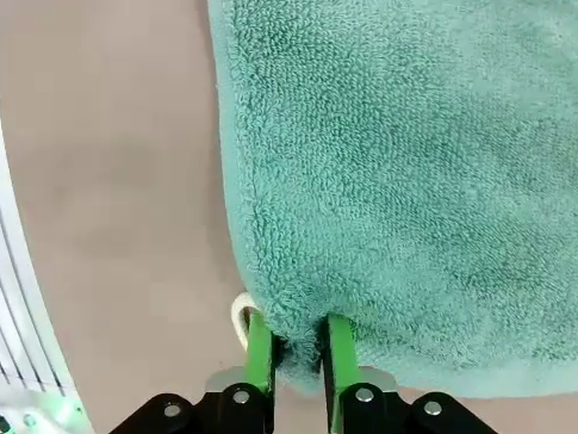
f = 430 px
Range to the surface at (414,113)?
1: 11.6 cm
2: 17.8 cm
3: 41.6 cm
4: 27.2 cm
1

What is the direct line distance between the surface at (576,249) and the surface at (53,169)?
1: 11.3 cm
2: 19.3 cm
2

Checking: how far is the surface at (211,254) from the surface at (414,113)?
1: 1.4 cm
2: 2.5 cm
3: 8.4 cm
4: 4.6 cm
3

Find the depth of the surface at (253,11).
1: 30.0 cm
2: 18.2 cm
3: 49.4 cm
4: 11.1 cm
4

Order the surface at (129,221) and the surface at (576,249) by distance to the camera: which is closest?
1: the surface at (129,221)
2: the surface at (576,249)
2

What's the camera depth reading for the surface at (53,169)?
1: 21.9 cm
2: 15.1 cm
2

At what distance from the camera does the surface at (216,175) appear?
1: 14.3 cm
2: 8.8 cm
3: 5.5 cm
1

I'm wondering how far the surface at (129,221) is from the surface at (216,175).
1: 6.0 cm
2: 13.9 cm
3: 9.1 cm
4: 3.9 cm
4

